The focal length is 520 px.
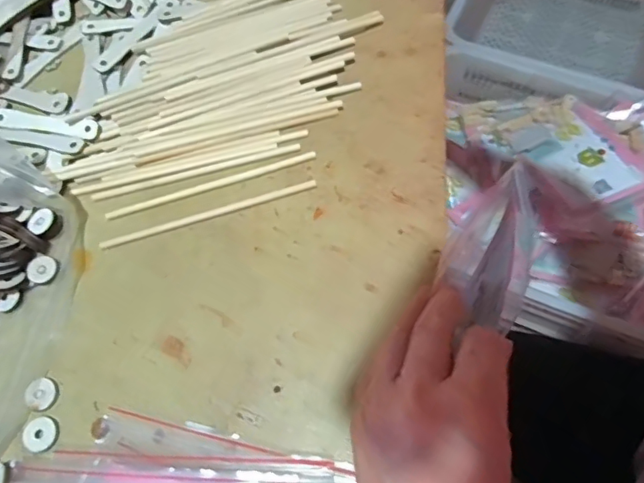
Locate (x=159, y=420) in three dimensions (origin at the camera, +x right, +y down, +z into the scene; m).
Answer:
(-0.092, 0.102, 0.293)

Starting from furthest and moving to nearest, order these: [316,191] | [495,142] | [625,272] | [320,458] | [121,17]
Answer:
[495,142] > [625,272] > [121,17] > [316,191] > [320,458]

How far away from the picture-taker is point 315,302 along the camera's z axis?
0.319m

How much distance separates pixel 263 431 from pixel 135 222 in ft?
0.534

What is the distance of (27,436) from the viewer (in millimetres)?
290

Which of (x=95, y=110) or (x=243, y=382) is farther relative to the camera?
(x=95, y=110)

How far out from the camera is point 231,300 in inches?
12.70

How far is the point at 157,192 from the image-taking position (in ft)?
1.172

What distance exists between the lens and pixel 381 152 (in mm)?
363

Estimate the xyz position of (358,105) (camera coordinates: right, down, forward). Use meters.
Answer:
(0.026, -0.097, 0.379)

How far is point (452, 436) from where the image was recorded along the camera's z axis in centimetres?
21.8

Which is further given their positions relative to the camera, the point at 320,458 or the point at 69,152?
the point at 69,152

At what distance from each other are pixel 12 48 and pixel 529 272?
722 mm

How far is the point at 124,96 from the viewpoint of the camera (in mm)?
382

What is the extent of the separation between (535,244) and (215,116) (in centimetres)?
61.3

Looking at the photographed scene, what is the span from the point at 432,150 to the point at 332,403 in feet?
0.590

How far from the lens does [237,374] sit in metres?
0.304

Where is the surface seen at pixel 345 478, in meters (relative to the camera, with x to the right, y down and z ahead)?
(0.012, 0.124, 0.273)

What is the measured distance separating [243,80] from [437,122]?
14.2 centimetres

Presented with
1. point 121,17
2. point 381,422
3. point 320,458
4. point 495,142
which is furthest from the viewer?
point 495,142

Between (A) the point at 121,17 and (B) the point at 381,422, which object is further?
(A) the point at 121,17

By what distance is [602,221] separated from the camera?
80.9cm

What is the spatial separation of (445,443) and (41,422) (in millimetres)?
228
